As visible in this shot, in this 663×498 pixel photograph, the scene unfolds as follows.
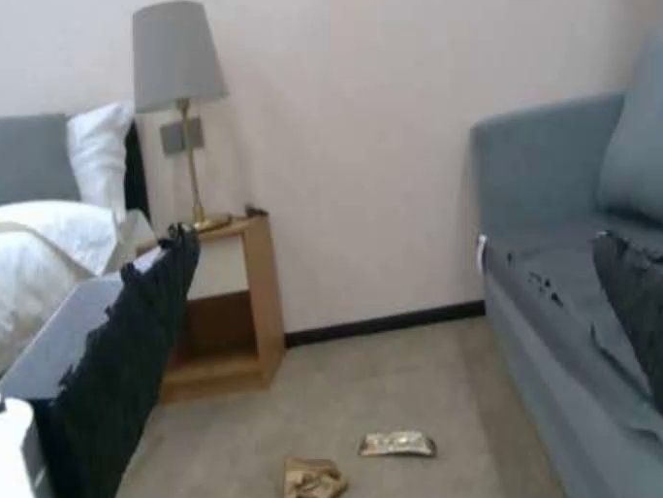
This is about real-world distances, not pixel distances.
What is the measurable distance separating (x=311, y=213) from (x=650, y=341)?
1824 millimetres

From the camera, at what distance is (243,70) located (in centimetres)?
187.2

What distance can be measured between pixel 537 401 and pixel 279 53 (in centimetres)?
133.8

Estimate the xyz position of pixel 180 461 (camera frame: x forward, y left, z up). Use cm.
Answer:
(135.6, 42.3, -45.1)

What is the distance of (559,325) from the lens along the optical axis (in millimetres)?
805

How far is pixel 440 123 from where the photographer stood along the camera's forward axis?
179.8cm

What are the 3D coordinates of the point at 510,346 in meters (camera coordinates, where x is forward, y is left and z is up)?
(1.238, -0.480, -0.195)

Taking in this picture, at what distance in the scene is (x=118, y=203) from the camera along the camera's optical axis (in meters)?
1.767

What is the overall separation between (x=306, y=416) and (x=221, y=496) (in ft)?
1.099

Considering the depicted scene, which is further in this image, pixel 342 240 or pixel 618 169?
pixel 342 240

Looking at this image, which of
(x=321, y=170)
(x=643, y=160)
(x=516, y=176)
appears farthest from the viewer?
(x=321, y=170)

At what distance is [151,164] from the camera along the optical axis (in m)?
1.972

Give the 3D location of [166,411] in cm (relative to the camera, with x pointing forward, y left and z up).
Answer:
(165.6, 56.6, -41.9)

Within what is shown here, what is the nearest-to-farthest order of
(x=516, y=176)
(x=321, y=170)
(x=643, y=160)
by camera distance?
(x=643, y=160) < (x=516, y=176) < (x=321, y=170)

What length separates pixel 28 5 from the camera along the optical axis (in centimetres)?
191.2

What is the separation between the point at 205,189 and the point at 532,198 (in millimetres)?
1266

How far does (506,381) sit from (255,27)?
1.323 metres

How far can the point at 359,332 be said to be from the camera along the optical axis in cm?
193.4

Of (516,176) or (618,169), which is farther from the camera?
(516,176)

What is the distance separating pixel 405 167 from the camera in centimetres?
183.8

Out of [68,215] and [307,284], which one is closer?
[68,215]

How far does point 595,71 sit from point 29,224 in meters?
1.888

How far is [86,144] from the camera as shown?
1.781 m
